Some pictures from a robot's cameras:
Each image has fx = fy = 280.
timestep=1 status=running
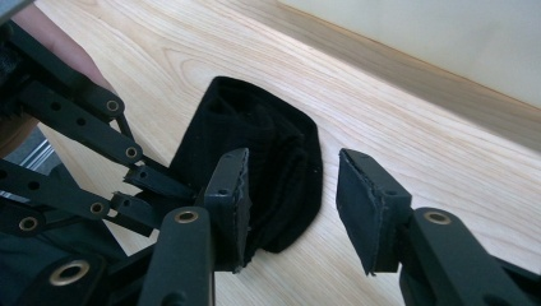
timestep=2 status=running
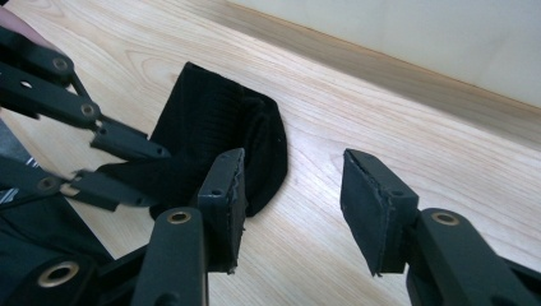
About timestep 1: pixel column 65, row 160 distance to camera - 224 mm
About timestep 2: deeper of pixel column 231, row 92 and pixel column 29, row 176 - Pixel column 231, row 92
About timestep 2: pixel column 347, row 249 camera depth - 147 mm
